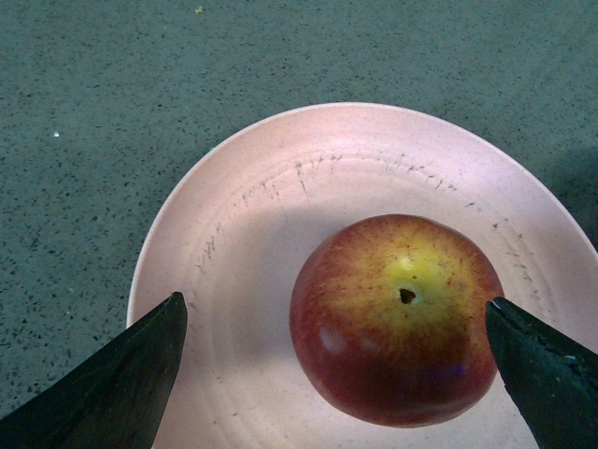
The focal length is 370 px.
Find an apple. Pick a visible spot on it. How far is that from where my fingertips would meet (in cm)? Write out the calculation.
Where the fingertips would meet: at (331, 308), depth: about 10.2 cm
Apple: at (391, 294), depth: about 11.5 cm
Ahead = object depth - fingertip depth = 11.5 - 10.2 = 1.3 cm
Right of the fingertips: about 2.0 cm
Down from the fingertips: about -0.1 cm
Straight-line distance = sqrt(ahead^2 + right^2 + down^2) = sqrt(1.3^2 + 2.0^2 + (-0.1)^2) = 2.4 cm
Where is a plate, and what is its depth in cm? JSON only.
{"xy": [310, 170], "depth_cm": 21.5}
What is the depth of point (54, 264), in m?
0.177
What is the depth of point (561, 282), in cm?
19.1
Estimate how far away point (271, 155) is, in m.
0.207
